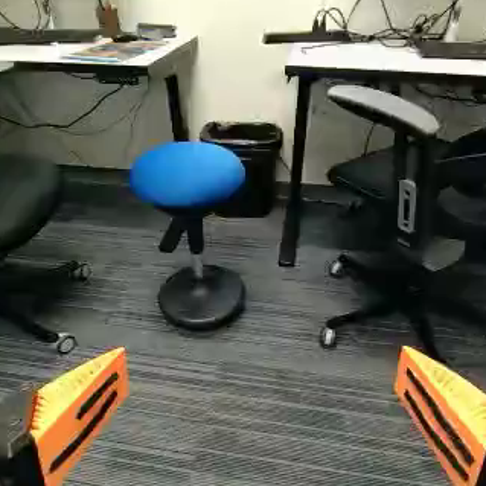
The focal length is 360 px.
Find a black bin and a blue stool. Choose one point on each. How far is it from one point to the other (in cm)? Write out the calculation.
Black bin: pixel (255, 142), depth ≈ 162.5 cm
Blue stool: pixel (186, 177), depth ≈ 93.3 cm
Difference across the image ≈ 39.4 cm
Depth difference = 162.5 - 93.3 = 69.2 cm
Straight-line distance = sqrt(difference across the image^2 + depth difference^2) = sqrt(39.4^2 + 69.2^2) = 79.6 cm
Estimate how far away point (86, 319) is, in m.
1.345
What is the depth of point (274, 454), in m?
0.976
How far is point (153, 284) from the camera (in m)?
1.488
